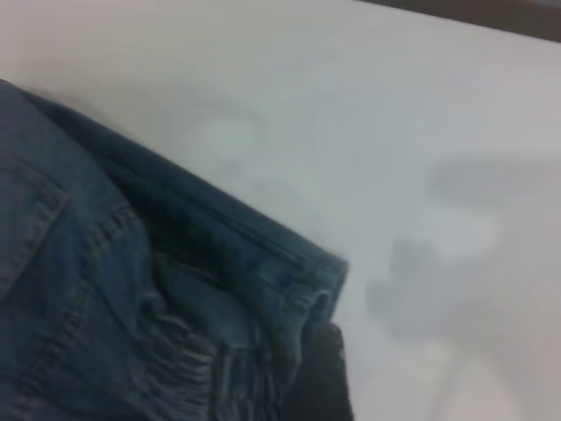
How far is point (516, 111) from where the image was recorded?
12.90 inches

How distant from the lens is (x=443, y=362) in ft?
1.054

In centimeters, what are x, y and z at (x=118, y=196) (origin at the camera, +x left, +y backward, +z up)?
(10.4, -35.7, 1.2)

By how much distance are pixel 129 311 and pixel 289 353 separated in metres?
0.102

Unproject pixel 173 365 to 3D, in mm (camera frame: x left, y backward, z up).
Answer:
(62, -326, -91)

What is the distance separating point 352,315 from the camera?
0.334 metres

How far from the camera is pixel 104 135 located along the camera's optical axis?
1.235 feet

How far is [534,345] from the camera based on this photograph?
1.029 ft

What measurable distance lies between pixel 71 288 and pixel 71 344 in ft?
0.111

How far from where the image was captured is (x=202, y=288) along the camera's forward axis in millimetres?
341

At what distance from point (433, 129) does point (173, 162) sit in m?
0.173

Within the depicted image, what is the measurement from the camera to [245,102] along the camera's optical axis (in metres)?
0.361

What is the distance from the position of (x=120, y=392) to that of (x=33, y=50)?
0.253 meters

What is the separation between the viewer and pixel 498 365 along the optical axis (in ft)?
1.039

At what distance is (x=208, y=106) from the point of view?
366 millimetres

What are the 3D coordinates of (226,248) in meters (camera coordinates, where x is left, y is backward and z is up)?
(0.032, -0.351, -0.022)

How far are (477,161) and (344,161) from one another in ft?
0.264

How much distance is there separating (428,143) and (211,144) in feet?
0.466
